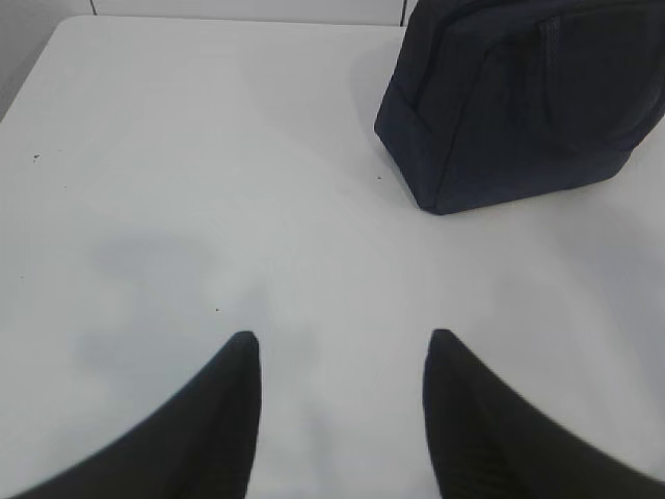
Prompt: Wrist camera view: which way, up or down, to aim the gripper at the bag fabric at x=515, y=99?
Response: Up

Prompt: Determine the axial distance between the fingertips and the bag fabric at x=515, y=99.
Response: 28.1 centimetres

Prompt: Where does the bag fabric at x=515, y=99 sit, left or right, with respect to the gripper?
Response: Right

